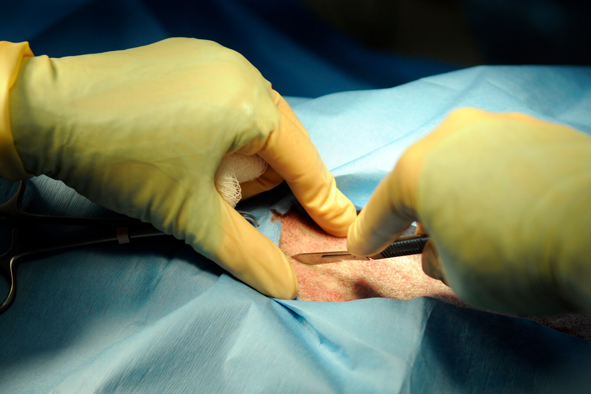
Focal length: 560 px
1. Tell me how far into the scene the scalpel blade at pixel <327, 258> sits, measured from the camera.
28.5cm
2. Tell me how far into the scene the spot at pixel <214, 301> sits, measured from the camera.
24.5cm
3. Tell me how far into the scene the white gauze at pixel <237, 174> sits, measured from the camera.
27.5cm
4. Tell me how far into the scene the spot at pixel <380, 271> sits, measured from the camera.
30.0cm
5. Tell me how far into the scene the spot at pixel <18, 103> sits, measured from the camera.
21.7cm
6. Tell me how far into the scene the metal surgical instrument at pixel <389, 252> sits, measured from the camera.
26.5cm
